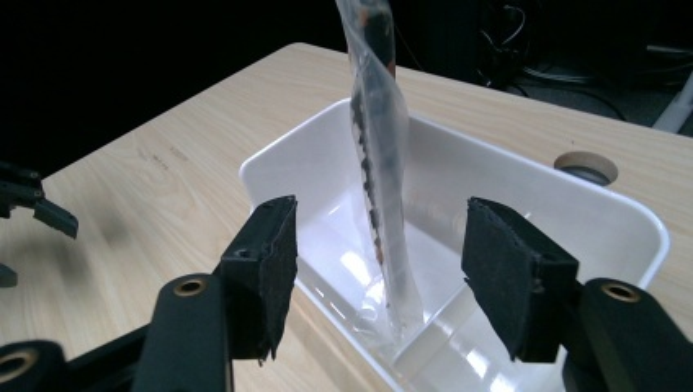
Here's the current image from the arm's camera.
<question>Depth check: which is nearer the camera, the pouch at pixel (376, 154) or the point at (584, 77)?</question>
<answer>pouch at pixel (376, 154)</answer>
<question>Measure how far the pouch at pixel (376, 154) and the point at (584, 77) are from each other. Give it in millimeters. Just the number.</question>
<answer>1740</answer>
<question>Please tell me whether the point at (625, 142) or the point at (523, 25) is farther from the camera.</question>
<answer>point at (523, 25)</answer>
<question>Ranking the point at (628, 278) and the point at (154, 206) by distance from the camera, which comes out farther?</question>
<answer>point at (154, 206)</answer>
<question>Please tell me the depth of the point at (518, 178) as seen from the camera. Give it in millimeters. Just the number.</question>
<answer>219</answer>
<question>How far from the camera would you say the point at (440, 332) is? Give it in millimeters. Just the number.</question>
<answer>209</answer>
